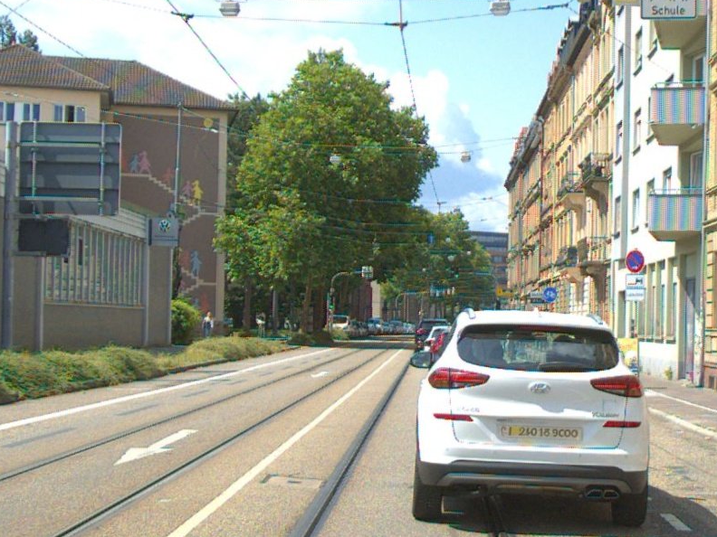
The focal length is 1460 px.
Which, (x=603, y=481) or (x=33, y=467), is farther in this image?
(x=33, y=467)

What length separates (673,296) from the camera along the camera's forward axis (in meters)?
44.5

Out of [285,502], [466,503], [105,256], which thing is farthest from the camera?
[105,256]

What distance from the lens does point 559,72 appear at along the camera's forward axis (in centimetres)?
7860

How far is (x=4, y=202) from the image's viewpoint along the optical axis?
44.3 m

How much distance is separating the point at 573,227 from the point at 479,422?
65.6 m

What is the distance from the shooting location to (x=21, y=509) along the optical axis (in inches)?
467

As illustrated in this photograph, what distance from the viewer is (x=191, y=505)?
12.3m

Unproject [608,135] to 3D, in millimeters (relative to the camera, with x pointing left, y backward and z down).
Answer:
(-10431, -60495, -5303)

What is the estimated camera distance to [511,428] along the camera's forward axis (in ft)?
34.0

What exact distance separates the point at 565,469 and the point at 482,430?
66cm

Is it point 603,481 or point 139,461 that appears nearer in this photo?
point 603,481

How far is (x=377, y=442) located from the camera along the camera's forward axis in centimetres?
1948

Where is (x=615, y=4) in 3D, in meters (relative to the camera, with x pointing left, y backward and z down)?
(-2.64, -14.94, -2.59)

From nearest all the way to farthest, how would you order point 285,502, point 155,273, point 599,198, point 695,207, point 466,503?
point 466,503, point 285,502, point 695,207, point 599,198, point 155,273

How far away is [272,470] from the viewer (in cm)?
1508

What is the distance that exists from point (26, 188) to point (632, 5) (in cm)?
3178

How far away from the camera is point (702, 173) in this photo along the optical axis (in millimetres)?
38280

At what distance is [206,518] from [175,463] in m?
4.59

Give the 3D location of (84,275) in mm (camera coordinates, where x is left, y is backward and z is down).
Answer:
(10027, -55004, 256)

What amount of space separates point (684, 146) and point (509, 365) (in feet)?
107

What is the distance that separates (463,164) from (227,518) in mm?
56026
